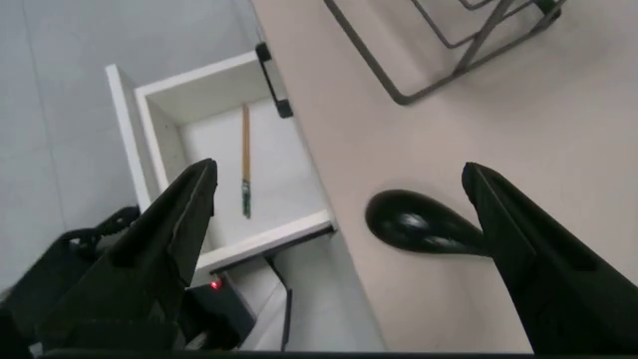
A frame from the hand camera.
Given the white drawer at <131, 119> and the single chopstick at <245, 159>, return the one closer to the camera.
Answer: the white drawer
hey which is further back, point <412, 147> or the black spoon at <417, 223>
Answer: point <412, 147>
I'd like to know the distance between the single chopstick at <245, 159> and the white drawer at <131, 119>. Give it in cm.
Answer: 22.5 cm
Which one is deeper in the image, point <259, 78> or point <392, 104>?
Answer: point <259, 78>
How far off is point <446, 241> from whoever took this picture? Give it in cm.
Answer: 21.2 cm
how far is it the black spoon at <417, 223> to point <259, 78>
Give it in cm.
Answer: 50.3 cm
How far is point <446, 241> located from point <412, 147>? Give it in cm.
Answer: 7.8 cm
